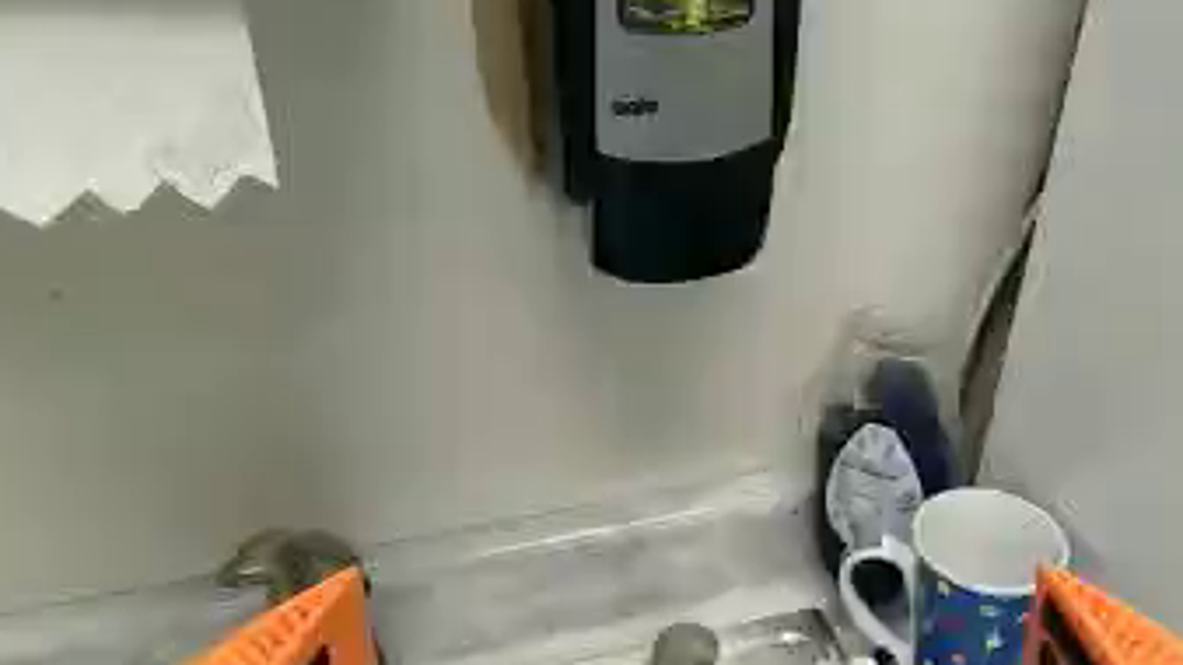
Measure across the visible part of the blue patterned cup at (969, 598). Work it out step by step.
Real size ≈ 11.9 cm
Opposite edges: (905, 649), (1057, 531)
Size in the image = sqrt((1057 - 905)^2 + (649 - 531)^2) = 192 px
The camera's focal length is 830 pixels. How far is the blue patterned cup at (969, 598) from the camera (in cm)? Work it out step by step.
Distance = focal length * real size / size in the image = 830 * 11.9 / 192 = 51.4 cm
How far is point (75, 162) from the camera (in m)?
0.215
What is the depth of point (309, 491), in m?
0.521
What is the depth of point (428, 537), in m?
0.566
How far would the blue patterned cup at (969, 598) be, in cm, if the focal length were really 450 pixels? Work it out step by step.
Distance = focal length * real size / size in the image = 450 * 11.9 / 192 = 27.9 cm
